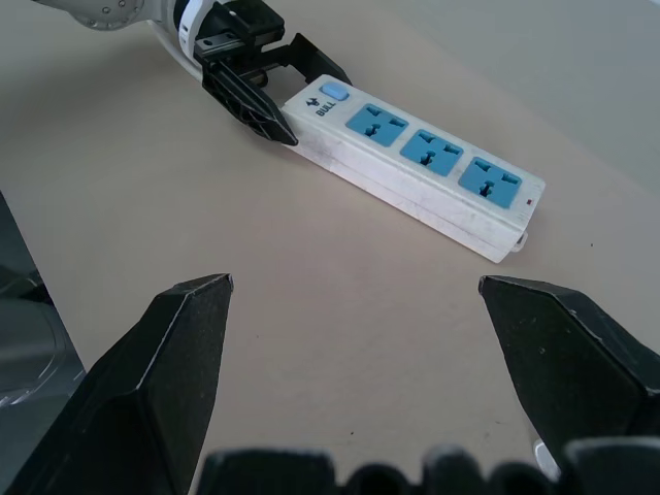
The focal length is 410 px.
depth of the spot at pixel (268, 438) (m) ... 0.19
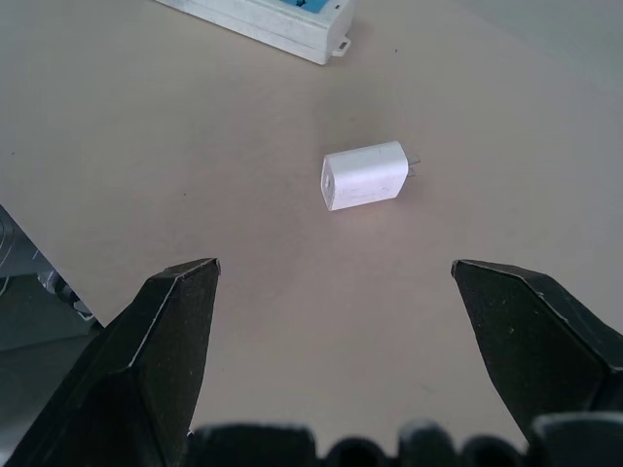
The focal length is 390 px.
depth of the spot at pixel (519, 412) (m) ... 0.07
